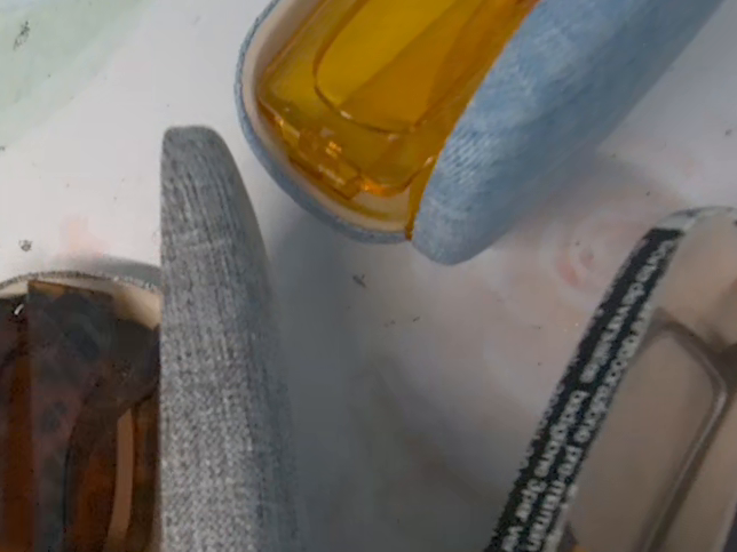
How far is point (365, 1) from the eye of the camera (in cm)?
19.6

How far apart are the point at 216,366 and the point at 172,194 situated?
30mm

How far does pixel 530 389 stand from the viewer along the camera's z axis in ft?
0.618

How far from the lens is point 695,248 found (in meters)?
0.156

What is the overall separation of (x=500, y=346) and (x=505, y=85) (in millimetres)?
73

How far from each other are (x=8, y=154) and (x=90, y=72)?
1.26 inches

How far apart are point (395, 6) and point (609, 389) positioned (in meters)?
0.100

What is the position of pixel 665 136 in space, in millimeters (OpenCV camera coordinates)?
(69, -28, 214)

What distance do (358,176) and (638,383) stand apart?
71 mm

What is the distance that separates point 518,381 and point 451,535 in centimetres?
3.8

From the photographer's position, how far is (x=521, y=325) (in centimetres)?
19.5

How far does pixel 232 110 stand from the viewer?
8.62 inches

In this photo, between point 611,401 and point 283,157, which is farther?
point 283,157

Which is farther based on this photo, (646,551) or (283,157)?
(283,157)

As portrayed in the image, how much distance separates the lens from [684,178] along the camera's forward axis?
209 millimetres

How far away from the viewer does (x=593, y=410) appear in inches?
5.37

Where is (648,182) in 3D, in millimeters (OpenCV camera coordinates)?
(65, -18, 209)

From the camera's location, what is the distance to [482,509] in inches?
6.96

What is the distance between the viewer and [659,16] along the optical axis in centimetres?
14.7

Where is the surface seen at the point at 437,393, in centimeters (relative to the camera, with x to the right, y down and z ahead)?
(1.6, 2.7, 18.8)
